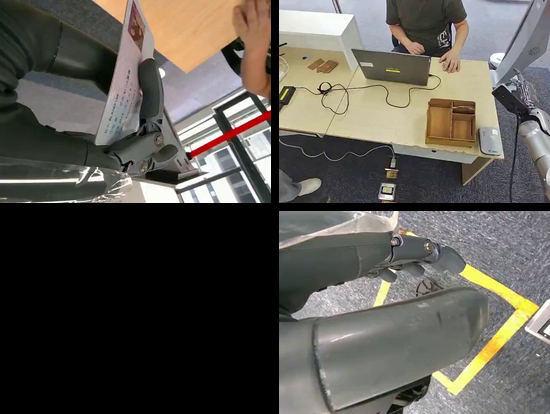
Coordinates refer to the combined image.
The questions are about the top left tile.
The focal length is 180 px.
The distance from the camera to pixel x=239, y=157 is 9ft.
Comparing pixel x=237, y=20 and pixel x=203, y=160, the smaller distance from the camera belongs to pixel x=237, y=20.
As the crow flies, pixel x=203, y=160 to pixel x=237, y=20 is 10ft.
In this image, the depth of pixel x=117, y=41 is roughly 4ft.
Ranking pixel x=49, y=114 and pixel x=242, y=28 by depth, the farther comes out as pixel x=49, y=114.
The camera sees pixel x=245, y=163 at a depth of 9ft.
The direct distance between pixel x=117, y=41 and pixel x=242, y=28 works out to 3ft.
